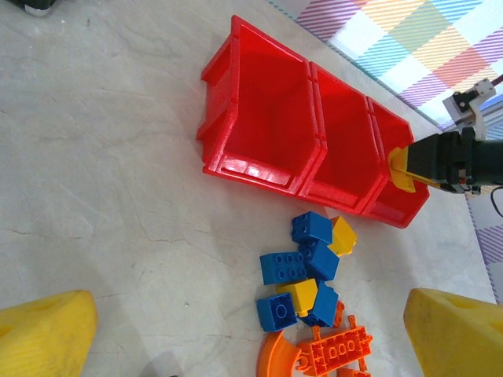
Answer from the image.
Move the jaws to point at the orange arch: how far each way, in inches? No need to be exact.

1 in right, then 8 in down.

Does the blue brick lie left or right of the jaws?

Right.

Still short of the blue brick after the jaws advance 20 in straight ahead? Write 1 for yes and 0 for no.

0

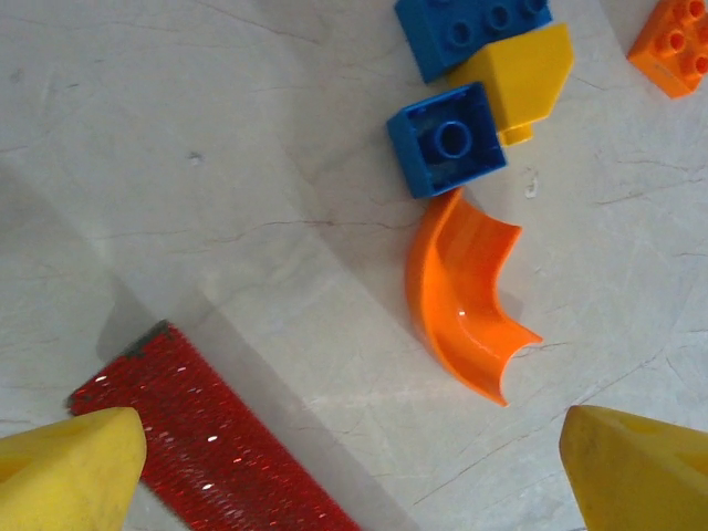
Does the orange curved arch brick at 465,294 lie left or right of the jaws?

Right.

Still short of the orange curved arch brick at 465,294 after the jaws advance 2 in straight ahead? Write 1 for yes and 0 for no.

1

